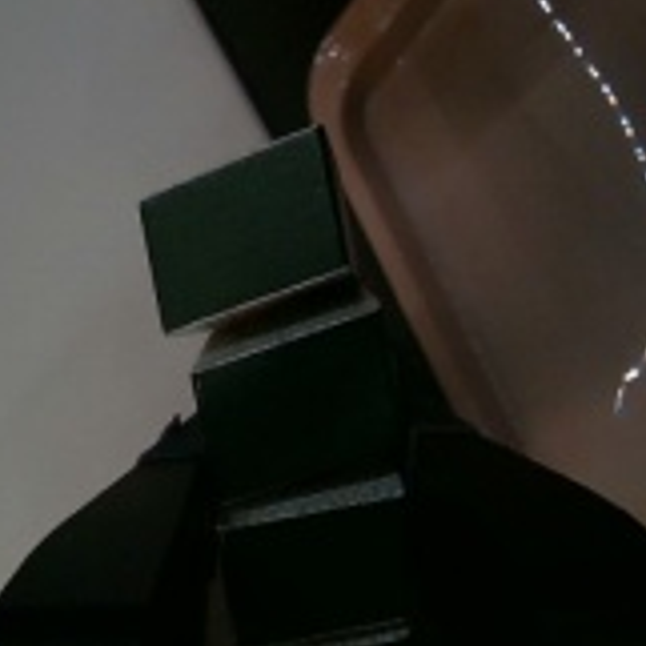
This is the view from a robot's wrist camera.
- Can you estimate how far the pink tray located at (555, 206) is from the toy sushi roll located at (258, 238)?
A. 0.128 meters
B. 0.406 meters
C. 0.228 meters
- A.
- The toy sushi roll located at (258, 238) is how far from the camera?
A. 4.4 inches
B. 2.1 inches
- A.
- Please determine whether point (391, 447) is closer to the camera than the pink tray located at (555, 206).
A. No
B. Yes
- B.
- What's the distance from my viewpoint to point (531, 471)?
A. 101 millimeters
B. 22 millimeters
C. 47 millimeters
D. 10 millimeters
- A.
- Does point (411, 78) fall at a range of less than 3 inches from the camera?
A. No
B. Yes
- A.
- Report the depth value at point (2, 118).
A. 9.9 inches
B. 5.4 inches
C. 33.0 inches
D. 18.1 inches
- A.
